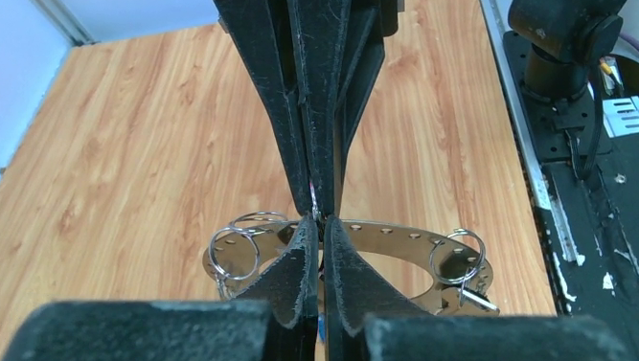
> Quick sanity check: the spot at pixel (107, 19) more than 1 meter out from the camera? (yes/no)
no
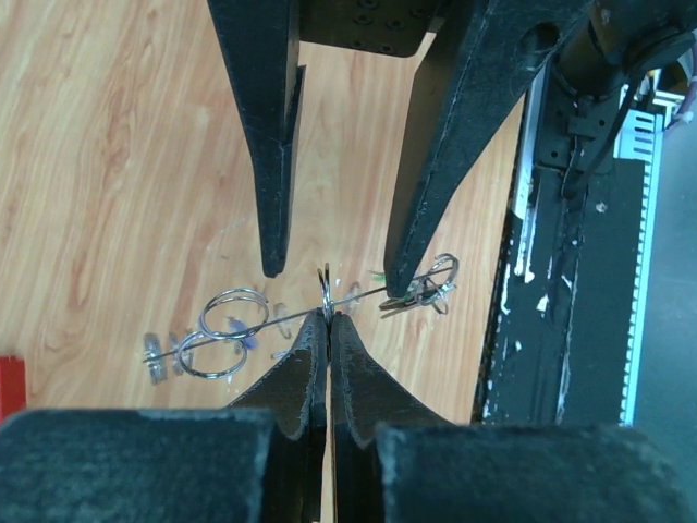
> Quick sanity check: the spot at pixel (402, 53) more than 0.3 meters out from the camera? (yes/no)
no
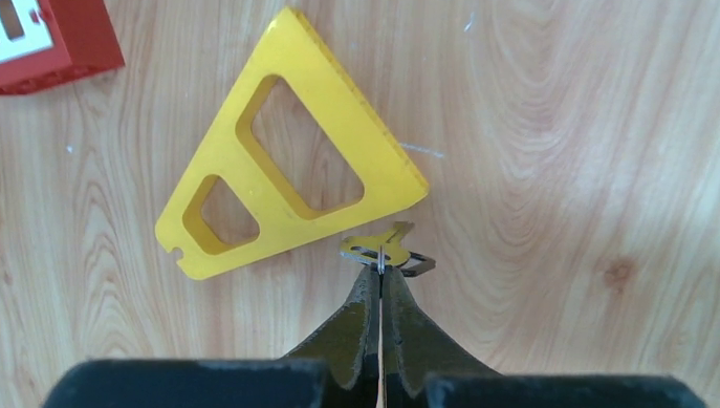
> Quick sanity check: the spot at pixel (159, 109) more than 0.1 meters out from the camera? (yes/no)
yes
